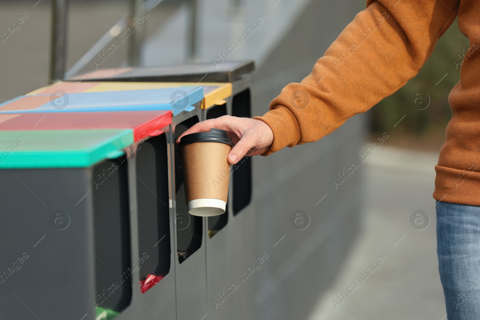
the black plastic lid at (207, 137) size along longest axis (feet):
0.3
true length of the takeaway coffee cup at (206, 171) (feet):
0.4
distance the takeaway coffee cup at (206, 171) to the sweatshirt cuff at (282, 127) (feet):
0.6
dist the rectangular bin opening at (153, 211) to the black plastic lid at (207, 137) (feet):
0.5
